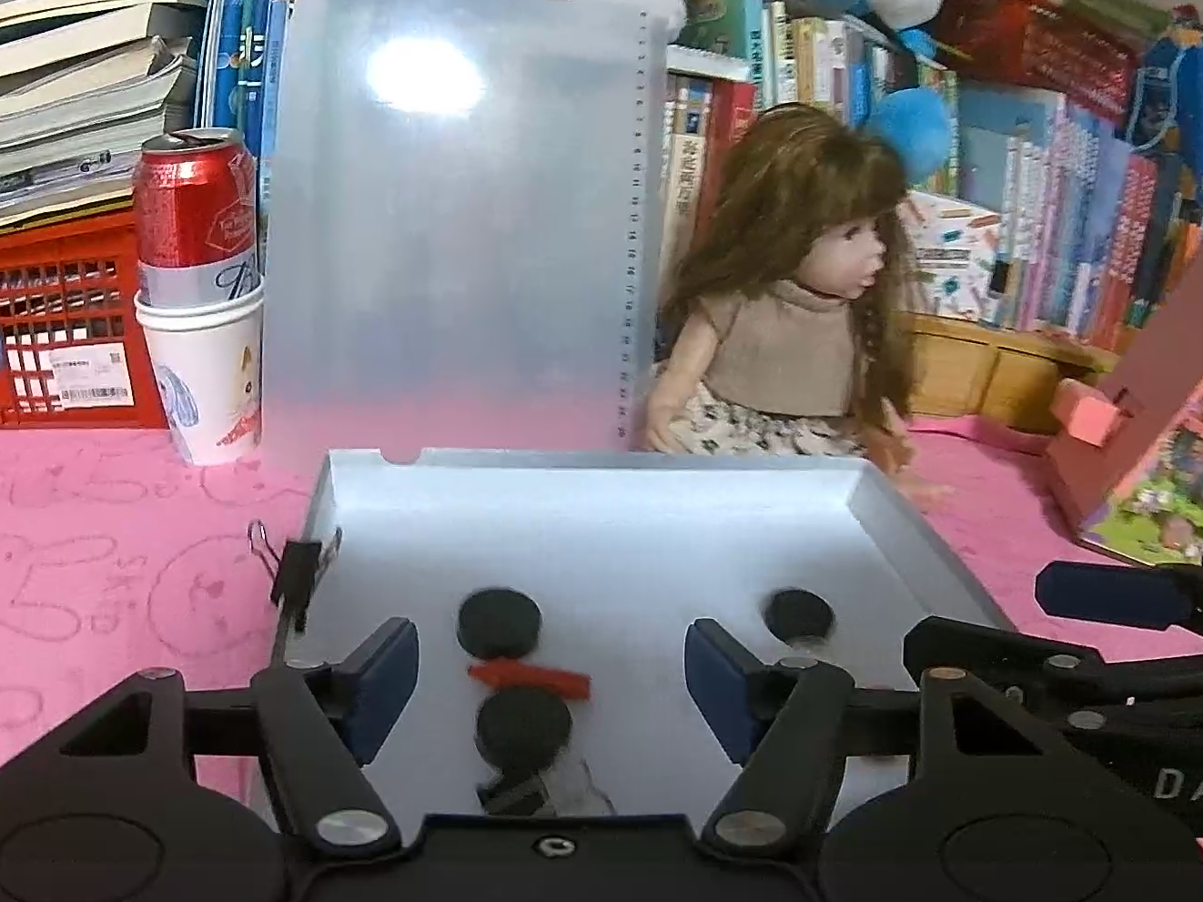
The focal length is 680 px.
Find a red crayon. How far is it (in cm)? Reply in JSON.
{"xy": [527, 678], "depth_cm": 24.0}
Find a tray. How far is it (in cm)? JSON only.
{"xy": [906, 521], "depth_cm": 33.0}
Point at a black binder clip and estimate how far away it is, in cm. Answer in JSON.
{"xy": [296, 572], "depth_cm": 23.9}
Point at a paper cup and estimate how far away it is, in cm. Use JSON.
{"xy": [209, 385], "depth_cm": 33.0}
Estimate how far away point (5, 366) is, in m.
0.346
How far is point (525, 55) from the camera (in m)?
0.337
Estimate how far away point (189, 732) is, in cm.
7.6
